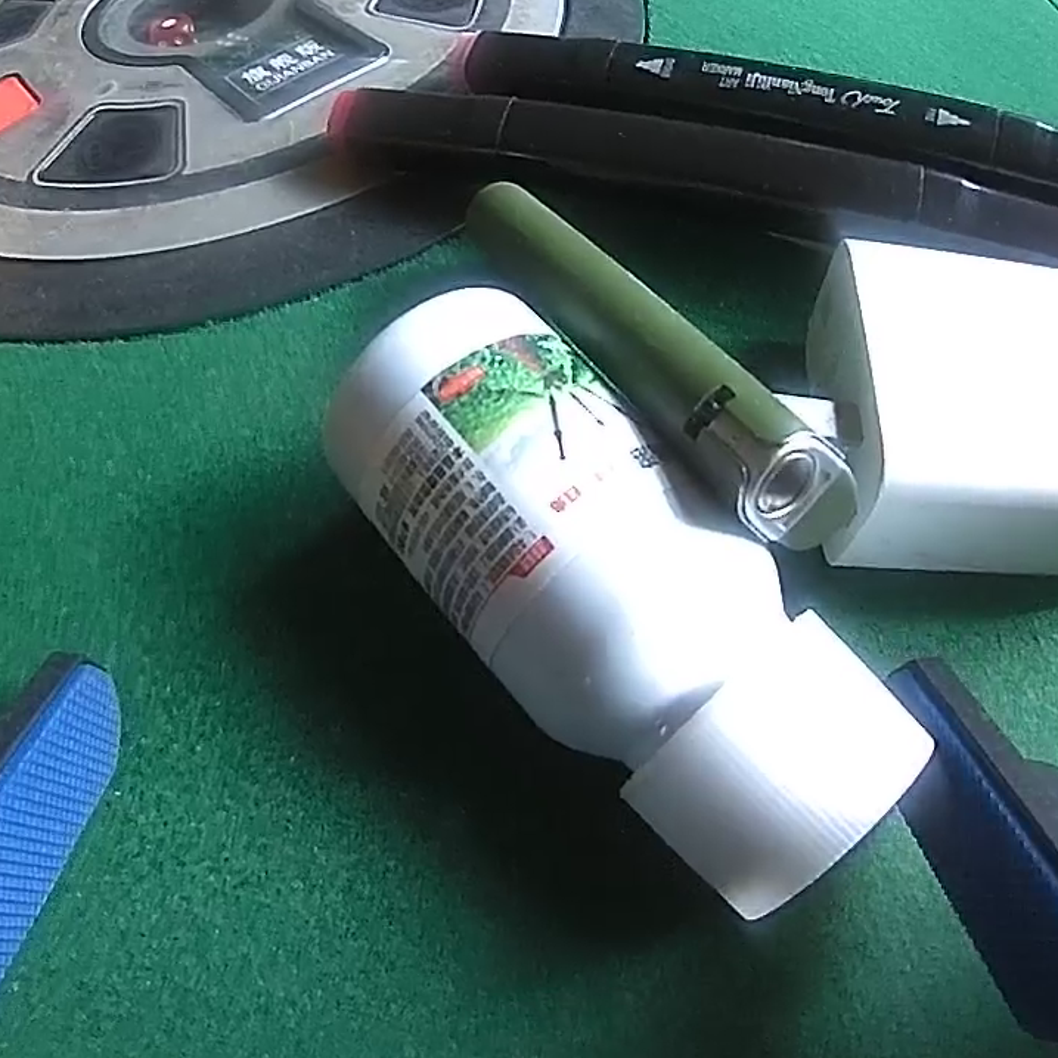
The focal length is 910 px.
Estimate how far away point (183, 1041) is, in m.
0.079
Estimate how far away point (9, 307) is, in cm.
14.3
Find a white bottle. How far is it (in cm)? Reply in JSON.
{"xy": [639, 630], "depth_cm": 8.3}
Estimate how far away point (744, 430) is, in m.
0.091
